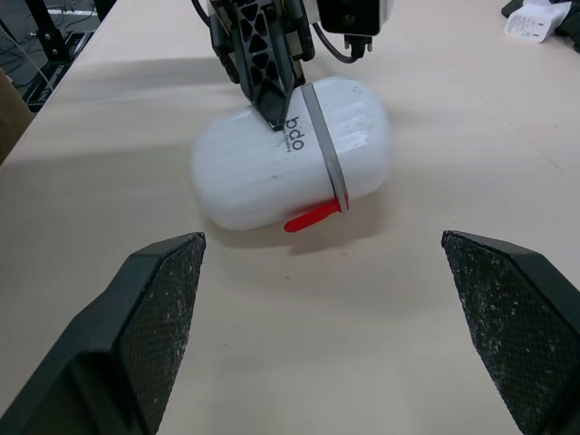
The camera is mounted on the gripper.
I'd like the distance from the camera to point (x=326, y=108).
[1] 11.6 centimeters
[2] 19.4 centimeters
[2] 19.4 centimeters

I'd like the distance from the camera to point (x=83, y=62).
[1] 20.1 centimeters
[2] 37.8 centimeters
[2] 37.8 centimeters

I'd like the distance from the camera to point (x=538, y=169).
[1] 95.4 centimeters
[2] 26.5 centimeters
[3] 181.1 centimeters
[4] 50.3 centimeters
[2] 26.5 centimeters

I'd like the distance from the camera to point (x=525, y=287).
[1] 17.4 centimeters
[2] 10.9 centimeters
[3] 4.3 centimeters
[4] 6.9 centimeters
[4] 6.9 centimeters

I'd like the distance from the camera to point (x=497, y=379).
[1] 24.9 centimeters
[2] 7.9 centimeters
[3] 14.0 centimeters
[2] 7.9 centimeters

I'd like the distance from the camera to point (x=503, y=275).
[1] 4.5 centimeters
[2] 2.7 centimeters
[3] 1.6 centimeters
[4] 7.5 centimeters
[4] 7.5 centimeters

